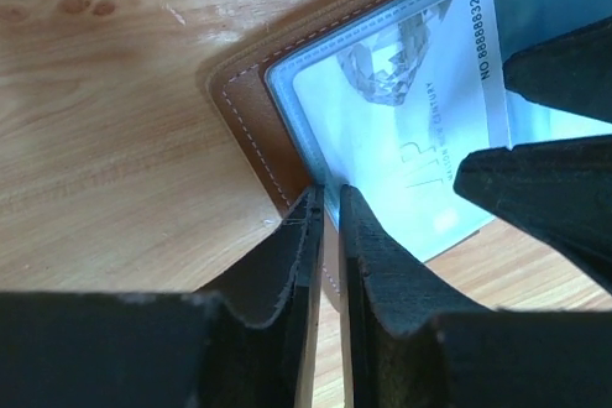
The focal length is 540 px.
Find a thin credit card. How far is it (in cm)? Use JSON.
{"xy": [402, 97], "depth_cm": 13.7}
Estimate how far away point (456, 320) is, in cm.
3.4
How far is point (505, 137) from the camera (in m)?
0.160
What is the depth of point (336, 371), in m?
0.203
